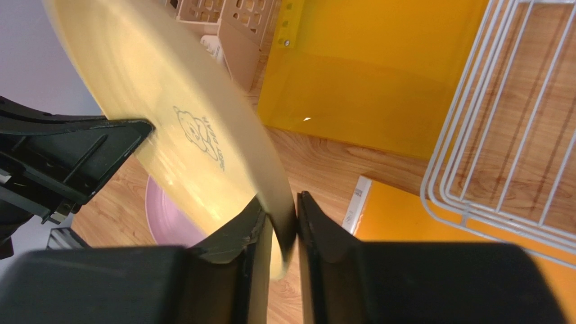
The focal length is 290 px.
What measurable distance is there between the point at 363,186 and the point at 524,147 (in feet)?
0.501

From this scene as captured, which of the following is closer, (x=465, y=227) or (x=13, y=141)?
(x=13, y=141)

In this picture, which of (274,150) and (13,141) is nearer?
(274,150)

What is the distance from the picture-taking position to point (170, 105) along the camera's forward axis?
0.184 m

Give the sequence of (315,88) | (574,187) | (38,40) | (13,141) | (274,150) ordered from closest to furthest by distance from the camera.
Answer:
1. (274,150)
2. (13,141)
3. (574,187)
4. (315,88)
5. (38,40)

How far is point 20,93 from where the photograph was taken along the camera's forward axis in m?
0.561

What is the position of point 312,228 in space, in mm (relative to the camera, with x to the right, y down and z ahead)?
(9, 21, 90)

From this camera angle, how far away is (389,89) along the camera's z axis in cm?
32.7

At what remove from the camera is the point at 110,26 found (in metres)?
0.156

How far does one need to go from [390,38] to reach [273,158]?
0.286 meters

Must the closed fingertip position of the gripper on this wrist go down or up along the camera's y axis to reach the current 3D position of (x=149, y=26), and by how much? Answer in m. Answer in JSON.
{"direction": "up", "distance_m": 0.061}

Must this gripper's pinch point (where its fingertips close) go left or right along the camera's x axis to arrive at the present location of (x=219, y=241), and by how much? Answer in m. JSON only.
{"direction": "left", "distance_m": 0.017}

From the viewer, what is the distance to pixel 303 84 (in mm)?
375

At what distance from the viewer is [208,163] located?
0.189m

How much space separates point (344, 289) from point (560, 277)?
31.7 centimetres

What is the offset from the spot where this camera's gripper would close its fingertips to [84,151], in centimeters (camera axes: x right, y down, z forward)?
(-15.9, -2.4, 8.1)

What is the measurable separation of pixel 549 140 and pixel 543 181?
38 mm

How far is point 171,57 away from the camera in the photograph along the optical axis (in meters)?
0.093

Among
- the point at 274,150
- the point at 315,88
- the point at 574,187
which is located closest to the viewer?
the point at 274,150

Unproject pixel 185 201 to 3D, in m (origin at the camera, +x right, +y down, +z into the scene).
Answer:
(-0.080, 0.033, 0.235)

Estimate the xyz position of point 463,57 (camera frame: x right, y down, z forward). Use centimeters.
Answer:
(18.4, -10.6, 29.5)

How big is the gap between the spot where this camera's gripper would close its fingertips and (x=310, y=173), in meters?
0.226

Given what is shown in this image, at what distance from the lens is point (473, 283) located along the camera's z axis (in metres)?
0.031

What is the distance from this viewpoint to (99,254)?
3.4 cm

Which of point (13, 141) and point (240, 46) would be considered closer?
point (13, 141)

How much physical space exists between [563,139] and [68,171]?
1.385 ft
